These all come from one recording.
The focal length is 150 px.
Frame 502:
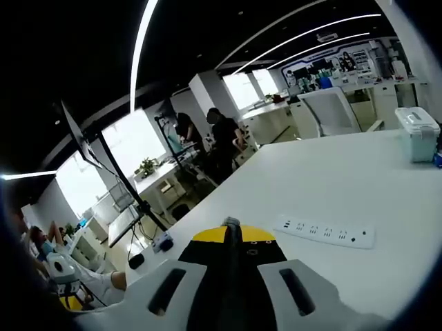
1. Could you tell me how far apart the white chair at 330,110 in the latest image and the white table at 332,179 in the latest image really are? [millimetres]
~599mm
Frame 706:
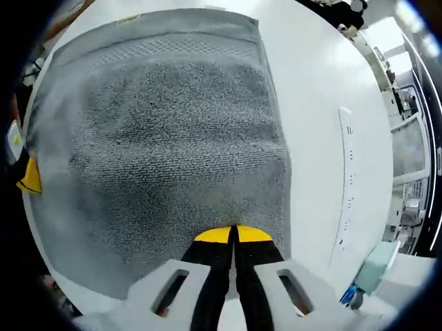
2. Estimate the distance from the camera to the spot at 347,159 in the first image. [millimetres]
~442mm
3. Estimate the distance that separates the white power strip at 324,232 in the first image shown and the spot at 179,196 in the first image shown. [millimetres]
~3260mm
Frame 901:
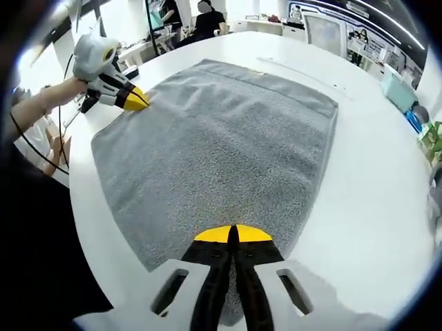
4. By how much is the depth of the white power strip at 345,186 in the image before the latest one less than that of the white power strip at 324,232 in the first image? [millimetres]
106mm
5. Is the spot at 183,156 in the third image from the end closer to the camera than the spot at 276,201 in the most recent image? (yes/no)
no
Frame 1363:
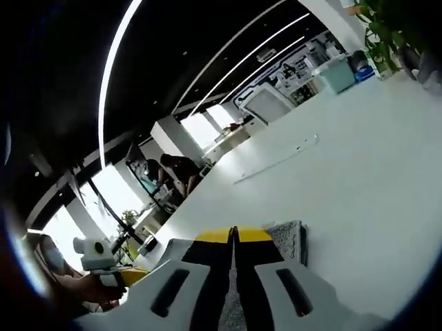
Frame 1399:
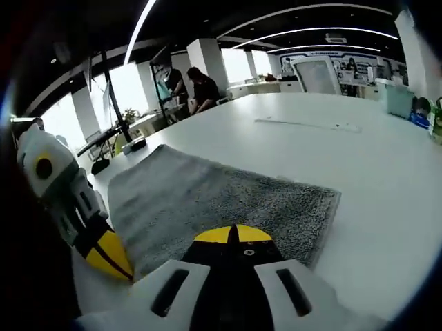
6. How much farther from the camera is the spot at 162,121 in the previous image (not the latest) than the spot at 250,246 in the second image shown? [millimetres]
4068mm
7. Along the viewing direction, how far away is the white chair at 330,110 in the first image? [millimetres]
~749mm
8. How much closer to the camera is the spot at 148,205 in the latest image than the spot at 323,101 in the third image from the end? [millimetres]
41mm
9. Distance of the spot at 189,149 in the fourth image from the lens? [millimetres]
~4331mm
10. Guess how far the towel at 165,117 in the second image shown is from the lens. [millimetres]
~103mm
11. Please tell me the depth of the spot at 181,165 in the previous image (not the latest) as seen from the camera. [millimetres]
~2175mm
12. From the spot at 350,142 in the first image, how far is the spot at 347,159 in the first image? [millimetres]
~154mm
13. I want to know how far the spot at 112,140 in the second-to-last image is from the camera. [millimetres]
~2957mm
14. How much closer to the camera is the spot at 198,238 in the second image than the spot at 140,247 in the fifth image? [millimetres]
24mm
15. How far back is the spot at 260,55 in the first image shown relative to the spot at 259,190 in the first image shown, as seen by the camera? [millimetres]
~3644mm
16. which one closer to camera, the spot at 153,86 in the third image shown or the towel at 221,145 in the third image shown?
the towel at 221,145 in the third image shown
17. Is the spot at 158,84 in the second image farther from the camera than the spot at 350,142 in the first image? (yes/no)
no
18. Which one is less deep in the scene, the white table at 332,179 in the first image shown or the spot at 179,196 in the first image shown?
the white table at 332,179 in the first image shown
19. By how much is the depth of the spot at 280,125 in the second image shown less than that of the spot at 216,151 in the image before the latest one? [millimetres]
3283mm
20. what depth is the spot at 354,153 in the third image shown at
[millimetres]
~151mm
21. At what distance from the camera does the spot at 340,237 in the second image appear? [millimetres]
~167mm
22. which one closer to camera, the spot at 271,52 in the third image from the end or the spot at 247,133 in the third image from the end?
the spot at 247,133 in the third image from the end
